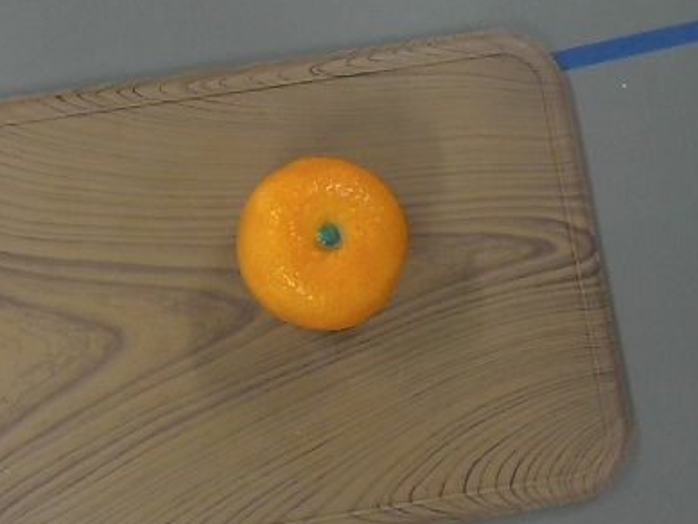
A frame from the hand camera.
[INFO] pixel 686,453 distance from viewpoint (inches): 15.6
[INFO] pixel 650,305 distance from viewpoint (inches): 15.8
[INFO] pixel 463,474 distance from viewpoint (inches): 14.9
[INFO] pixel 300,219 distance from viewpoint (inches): 12.7
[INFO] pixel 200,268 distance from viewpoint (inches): 14.5
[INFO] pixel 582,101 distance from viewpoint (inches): 15.9
